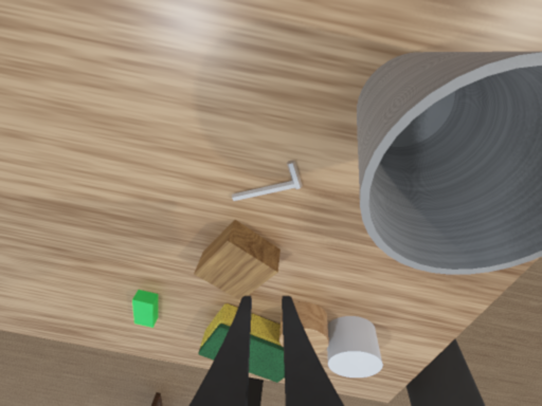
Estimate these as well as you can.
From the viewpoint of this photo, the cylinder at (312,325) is 26.5 cm away.
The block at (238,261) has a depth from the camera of 22.3 cm.
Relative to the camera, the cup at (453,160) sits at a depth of 15.1 cm.
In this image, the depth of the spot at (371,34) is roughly 15.0 cm.
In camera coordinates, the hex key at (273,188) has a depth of 20.5 cm.
